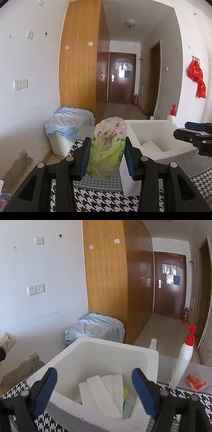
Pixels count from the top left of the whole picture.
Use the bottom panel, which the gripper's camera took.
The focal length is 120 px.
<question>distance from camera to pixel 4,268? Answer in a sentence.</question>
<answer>That's 597 mm.</answer>
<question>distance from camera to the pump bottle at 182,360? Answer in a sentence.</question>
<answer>That's 254 mm.</answer>
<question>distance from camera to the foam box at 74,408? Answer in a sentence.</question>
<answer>That's 105 mm.</answer>
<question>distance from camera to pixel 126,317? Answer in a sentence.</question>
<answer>That's 1434 mm.</answer>
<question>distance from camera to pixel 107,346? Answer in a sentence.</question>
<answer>That's 242 mm.</answer>
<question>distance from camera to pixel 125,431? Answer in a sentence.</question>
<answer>That's 80 mm.</answer>
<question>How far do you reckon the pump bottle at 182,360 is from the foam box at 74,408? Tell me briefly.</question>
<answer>Best guess: 283 mm.</answer>
